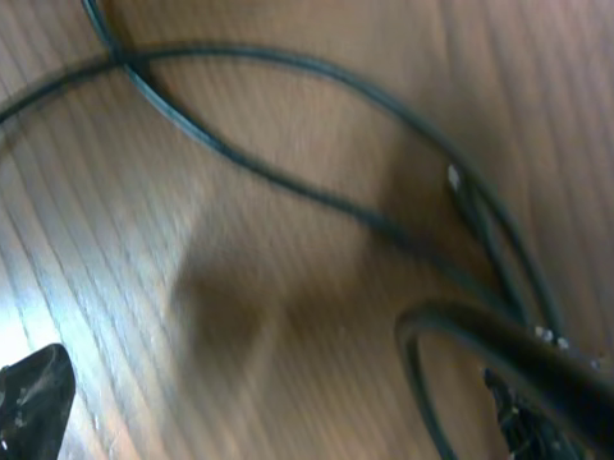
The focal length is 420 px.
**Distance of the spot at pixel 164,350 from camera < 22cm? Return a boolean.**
true

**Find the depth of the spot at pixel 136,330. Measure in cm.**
That's 13.9cm.

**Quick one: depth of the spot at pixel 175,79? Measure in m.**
That's 0.140m.

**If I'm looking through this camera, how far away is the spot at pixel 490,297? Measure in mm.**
Its depth is about 173mm.

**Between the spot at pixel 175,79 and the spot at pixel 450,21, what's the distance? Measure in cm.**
Best guess: 10.8cm.

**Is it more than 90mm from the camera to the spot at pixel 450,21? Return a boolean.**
true

